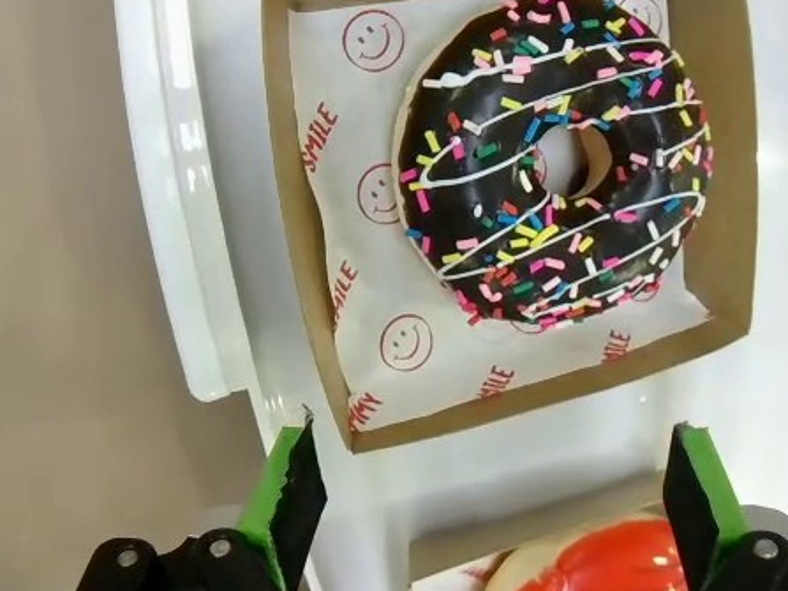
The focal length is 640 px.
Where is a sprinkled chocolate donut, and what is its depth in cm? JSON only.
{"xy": [559, 57], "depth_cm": 15.4}
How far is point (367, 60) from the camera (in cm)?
17.1
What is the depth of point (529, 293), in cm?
16.8
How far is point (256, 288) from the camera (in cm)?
17.4
